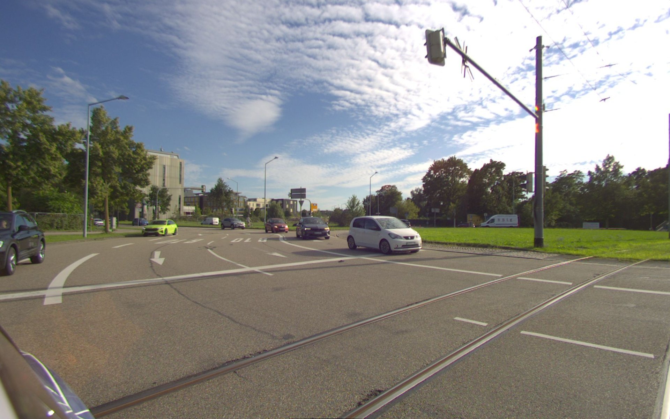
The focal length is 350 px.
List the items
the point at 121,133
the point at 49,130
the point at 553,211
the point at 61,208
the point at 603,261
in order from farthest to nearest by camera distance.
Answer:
the point at 553,211, the point at 61,208, the point at 121,133, the point at 49,130, the point at 603,261

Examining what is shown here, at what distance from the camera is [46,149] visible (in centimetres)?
2069

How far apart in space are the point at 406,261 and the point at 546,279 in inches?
165

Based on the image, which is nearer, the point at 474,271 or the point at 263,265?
the point at 474,271

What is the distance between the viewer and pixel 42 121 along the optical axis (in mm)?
20792

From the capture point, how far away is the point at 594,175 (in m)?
62.9

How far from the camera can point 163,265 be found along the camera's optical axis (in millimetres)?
10737

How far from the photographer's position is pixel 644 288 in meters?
6.86

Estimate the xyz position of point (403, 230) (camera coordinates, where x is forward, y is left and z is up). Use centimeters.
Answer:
(1423, -299, -89)

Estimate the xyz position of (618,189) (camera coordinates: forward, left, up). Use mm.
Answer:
(58225, -48338, 3112)

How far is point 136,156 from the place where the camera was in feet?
99.9

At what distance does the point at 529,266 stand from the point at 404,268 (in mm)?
3624

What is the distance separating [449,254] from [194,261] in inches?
365

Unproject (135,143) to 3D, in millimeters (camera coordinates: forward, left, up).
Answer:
(30085, 16757, 5414)

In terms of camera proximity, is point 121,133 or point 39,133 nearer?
point 39,133

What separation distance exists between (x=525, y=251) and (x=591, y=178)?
61866 millimetres

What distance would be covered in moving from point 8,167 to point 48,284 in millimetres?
15726

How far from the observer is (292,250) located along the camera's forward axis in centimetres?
1563

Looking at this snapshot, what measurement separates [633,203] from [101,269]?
73.5 metres

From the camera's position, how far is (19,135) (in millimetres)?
20164

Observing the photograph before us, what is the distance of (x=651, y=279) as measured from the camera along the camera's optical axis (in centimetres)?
786

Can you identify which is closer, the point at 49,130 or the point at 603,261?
the point at 603,261

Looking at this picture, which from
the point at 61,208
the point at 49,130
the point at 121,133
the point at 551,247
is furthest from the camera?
the point at 61,208
